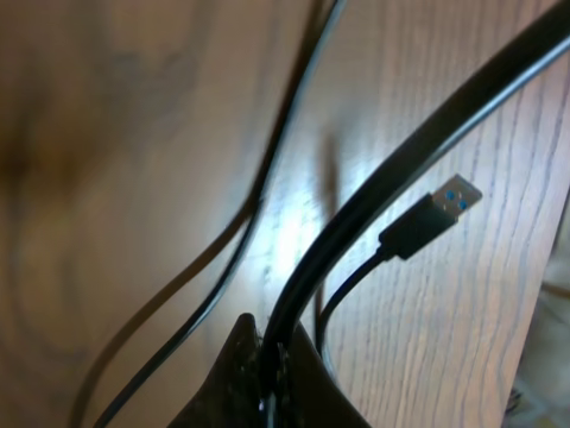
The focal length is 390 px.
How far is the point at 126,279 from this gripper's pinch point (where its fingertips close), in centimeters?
7.7

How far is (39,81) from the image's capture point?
117 millimetres

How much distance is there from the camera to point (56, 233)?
0.132m

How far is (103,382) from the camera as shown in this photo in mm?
157

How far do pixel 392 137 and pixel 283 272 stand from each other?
0.257 feet

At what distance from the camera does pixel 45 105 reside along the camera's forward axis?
119 mm

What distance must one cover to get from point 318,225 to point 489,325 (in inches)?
5.85

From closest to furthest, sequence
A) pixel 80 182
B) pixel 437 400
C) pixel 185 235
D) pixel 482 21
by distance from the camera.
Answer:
pixel 80 182, pixel 185 235, pixel 482 21, pixel 437 400

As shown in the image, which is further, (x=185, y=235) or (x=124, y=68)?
(x=185, y=235)

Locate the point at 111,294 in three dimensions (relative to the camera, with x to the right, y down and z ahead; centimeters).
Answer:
(-6.8, 3.1, 14.7)

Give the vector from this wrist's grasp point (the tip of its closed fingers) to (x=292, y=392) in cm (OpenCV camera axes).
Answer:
(0.8, -0.6, -3.3)

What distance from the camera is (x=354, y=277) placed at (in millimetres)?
188

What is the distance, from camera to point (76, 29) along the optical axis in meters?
0.117

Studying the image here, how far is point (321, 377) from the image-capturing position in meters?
0.066

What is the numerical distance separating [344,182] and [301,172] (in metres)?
0.022

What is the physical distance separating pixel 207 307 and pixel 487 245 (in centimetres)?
16.1

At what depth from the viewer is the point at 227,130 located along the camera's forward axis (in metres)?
0.146

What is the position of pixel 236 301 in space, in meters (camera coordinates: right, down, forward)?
(-0.021, 0.039, 0.171)

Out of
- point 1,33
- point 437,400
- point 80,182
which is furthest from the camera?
point 437,400

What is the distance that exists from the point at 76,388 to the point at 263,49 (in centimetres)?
15.4

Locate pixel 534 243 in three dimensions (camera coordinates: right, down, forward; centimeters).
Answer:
(15.0, 1.7, 24.1)

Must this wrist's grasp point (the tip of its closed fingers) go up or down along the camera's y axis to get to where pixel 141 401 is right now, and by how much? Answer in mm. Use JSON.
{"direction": "down", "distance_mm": 49}

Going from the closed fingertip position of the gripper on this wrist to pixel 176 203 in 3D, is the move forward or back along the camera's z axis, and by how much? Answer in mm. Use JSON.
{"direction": "forward", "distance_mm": 52}

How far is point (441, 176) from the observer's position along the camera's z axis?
195 mm

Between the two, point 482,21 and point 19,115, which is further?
point 482,21

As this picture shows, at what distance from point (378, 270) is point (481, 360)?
12.0cm

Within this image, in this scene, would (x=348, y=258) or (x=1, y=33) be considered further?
(x=348, y=258)
